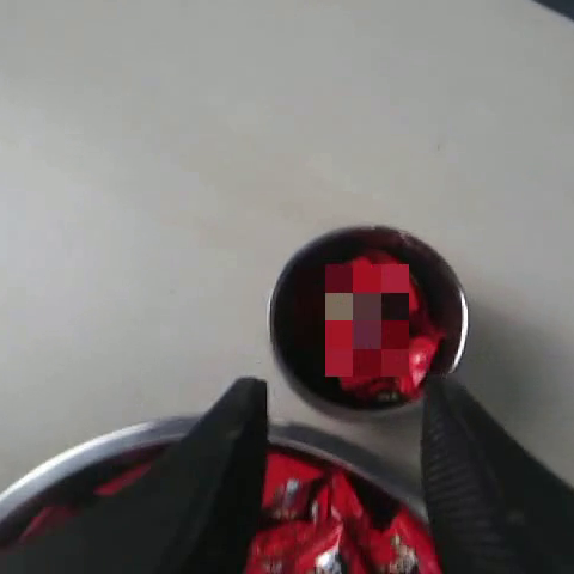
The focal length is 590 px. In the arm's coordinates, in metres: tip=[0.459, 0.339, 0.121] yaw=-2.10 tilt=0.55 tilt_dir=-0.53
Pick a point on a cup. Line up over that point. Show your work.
Cup: at (284, 348)
Going straight down, the gripper lands at: (344, 402)
Gap right in the picture ≈ -0.020 m
Gap up in the picture ≈ 0.017 m
Picture right, in the arm's axes = (cos(yaw), sin(yaw)) = (cos(-2.10), sin(-2.10)) = (-0.505, -0.863)
Picture up, in the arm's axes = (-sin(yaw), cos(yaw)) = (0.863, -0.505)
Move = gap right * picture right + gap up * picture up = -0.020 * (-0.505, -0.863) + 0.017 * (0.863, -0.505) = (0.025, 0.009) m
New position = tip + move = (0.459, 0.339) + (0.025, 0.009) = (0.484, 0.348) m
Length of the move = sqrt(0.025^2 + 0.009^2) = 0.027 m
Lined up before the move (within 0.02 m)? 0.027 >= 0.02, so no
